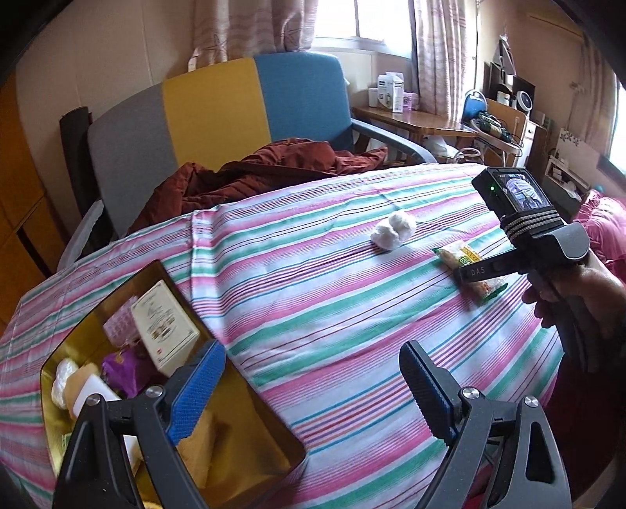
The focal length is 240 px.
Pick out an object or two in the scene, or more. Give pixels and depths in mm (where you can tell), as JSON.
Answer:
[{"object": "gold tin", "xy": [270, 426]}, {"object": "chair", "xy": [219, 114], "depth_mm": 717}]

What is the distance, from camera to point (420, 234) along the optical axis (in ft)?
1.16

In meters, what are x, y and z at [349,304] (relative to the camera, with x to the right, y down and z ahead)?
(0.043, 0.034, 0.268)

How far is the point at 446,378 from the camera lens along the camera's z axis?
0.08 metres

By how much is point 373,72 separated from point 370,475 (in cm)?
166.5

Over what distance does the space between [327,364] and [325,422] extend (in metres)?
0.06

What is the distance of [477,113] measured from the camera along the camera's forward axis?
4.240 ft

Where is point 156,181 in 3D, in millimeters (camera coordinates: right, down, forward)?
(-617, -365, 760)

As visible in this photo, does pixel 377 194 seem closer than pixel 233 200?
Yes

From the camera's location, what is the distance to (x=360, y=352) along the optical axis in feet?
0.74

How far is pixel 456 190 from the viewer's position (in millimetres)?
458

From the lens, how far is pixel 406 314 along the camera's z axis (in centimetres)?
25.3

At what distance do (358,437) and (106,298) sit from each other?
330mm

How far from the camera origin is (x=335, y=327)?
247 millimetres

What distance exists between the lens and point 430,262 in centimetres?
31.0

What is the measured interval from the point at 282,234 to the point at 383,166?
0.55 metres

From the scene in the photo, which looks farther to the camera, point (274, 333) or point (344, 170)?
point (344, 170)

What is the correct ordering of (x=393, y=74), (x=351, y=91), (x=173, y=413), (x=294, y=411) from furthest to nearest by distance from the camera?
(x=351, y=91) → (x=393, y=74) → (x=294, y=411) → (x=173, y=413)
